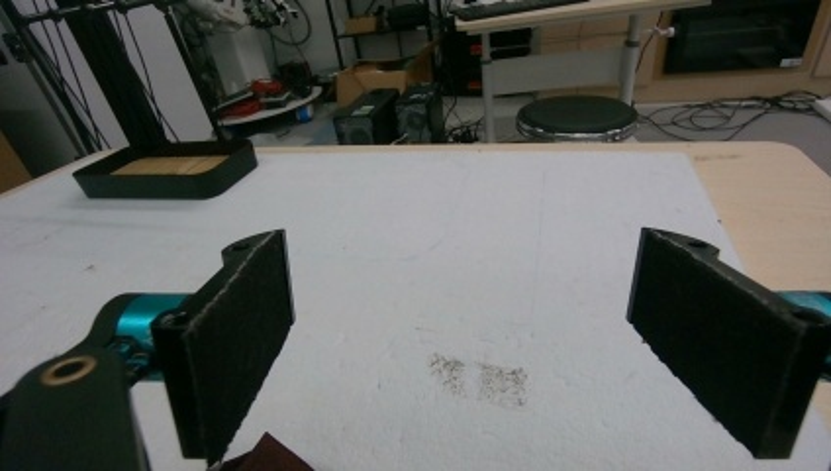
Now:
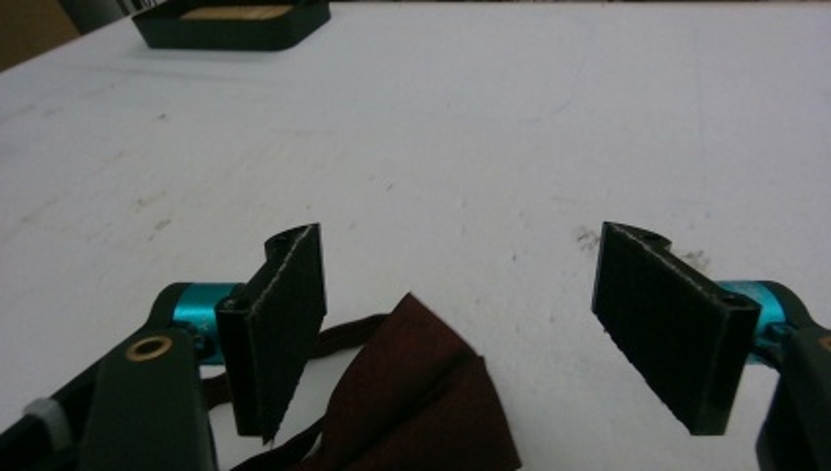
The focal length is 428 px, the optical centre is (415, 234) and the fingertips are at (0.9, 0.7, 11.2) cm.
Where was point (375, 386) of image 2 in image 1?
out of view
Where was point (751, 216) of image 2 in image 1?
[562, 334]
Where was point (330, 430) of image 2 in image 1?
out of view
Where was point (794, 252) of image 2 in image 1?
[588, 362]
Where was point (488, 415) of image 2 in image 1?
out of view
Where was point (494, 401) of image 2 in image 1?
out of view
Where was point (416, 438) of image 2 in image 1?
out of view
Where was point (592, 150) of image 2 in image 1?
[453, 283]
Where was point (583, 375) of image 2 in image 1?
out of view
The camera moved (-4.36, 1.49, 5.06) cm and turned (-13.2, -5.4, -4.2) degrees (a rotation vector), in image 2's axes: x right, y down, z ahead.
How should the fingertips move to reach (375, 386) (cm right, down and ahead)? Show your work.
Same point in image 1: out of view, so can't triangulate
Estimated depth ≈ 13.1 cm
Right of the camera = (x - centre x) · depth / focal length = (375 - 415) · 13.1 / 428 = -1.2 cm
Down from the camera = (y - centre y) · depth / focal length = (386 - 234) · 13.1 / 428 = 4.7 cm
Offset = (right, down, depth) - fingertips = (-1.2, 4.7, 13.1) - (0.9, 0.7, 11.2) = (-2.1, 4.0, 1.9) cm
Between the fingers? no
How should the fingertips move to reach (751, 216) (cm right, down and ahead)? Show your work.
Same point in image 1: (562, 334)
Lens distortion: small
With the camera's turn undone = (562, 334) rotated by (13.2, 5.4, 4.2) degrees = (599, 247)
Parallax in x = 599 - 751 = -152 px
Pixels from centre = 599 - 415 = 184 px
Depth = (focal length · move right - pixels from centre · move ahead) / parallax = (428 · (-4.36) - 184 · 5.06) / (-152) = (-1866.08 - 931.04) / (-152) = -2797.12 / (-152) = 18.4 cm
Right of the camera ≈ 14.6 cm
Down from the camera ≈ -0.8 cm
Offset = (right, down, depth) - fingertips = (14.6, -0.8, 18.4) - (0.9, 0.7, 11.2) = (13.7, -1.5, 7.2) cm
Between the fingers? no
